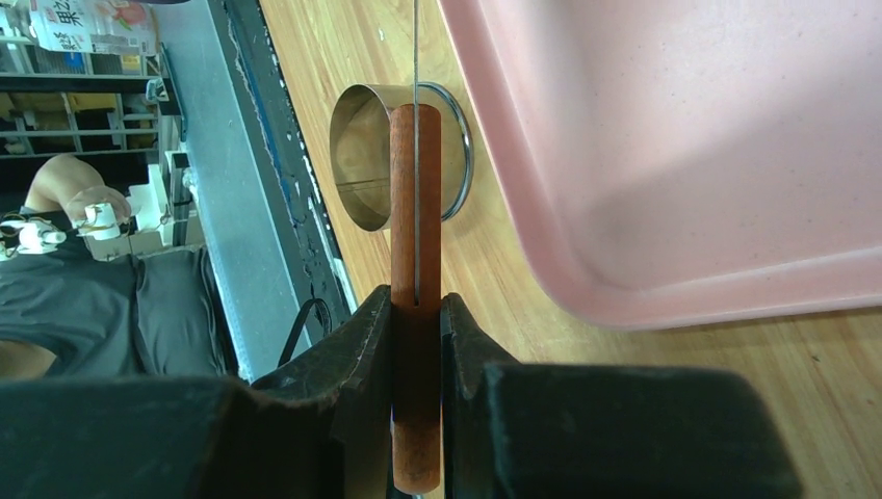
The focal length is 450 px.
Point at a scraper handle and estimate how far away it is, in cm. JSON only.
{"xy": [414, 241], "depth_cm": 11.8}
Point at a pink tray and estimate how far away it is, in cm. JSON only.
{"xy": [681, 114], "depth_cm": 12.0}
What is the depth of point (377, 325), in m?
0.106
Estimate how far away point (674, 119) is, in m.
0.122
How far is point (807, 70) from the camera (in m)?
0.097
